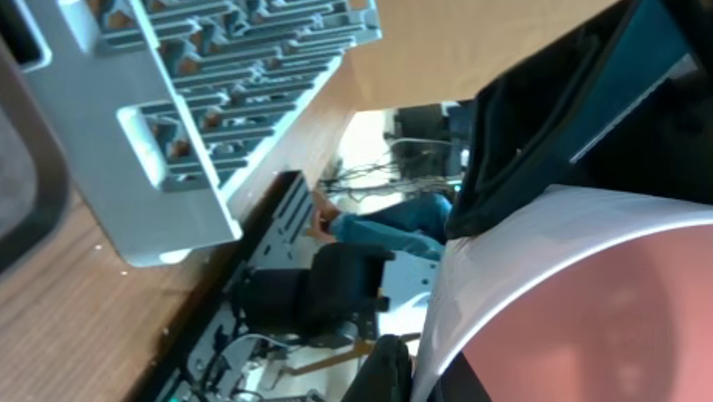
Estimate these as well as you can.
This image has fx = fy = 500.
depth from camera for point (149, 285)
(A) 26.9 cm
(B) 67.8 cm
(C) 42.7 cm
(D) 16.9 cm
(C) 42.7 cm
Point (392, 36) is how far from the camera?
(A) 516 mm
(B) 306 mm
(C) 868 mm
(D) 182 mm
(C) 868 mm
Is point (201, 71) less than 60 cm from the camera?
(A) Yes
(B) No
(A) Yes
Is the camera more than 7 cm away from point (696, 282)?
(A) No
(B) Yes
(B) Yes
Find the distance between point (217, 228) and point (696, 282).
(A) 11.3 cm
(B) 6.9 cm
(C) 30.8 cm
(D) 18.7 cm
(C) 30.8 cm
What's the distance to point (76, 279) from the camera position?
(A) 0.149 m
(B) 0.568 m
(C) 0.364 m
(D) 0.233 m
(C) 0.364 m
